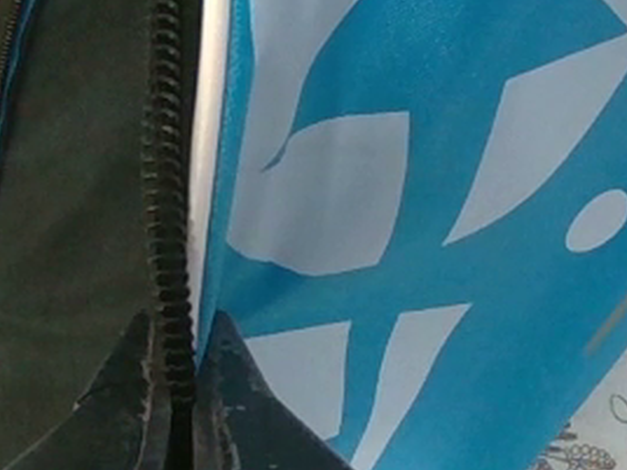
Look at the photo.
Input: Could you check which is nearer to the camera, the surface at x=239, y=372 or the surface at x=40, y=468?
Output: surface at x=40, y=468
Input: What's the camera depth reading for the surface at x=132, y=358, in inches? Number only.
Output: 5
Input: What's the depth to the surface at x=176, y=64, in inches? Number only.
Output: 4
